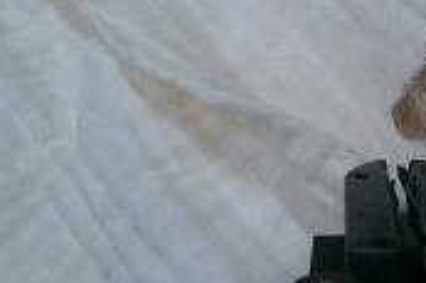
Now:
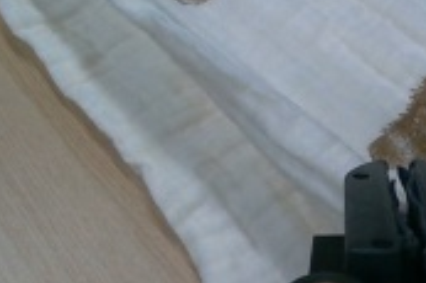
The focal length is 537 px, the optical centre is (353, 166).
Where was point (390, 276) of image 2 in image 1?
on the gripper
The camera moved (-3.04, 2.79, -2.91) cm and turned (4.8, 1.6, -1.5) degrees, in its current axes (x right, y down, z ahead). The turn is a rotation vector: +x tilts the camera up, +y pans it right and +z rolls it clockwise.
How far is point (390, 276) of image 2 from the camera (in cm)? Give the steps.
Same point in image 1: it moves with the camera, so can't triangulate
Estimated depth ≈ 7.4 cm
